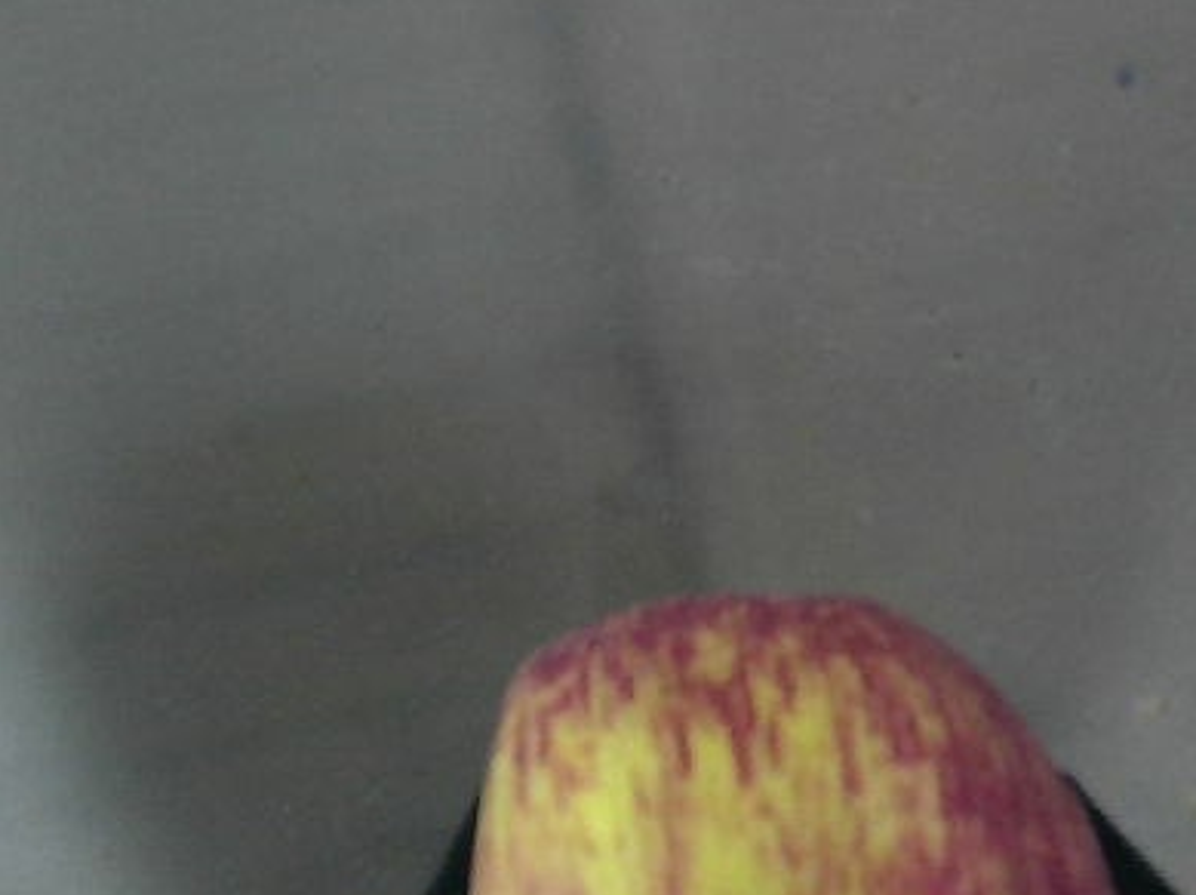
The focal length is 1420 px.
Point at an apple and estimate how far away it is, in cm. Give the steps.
Position in the image: (788, 878)
Endpoints: (475, 856), (1099, 856)
Apparent size = 1099 - 475 = 624 px
Physical size ≈ 5.5 cm
Depth = focal length * physical size / apparent size = 1420 * 5.5 / 624 = 12.5 cm
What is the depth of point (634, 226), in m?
0.16
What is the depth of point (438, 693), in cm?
17.0
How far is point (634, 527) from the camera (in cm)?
16.5
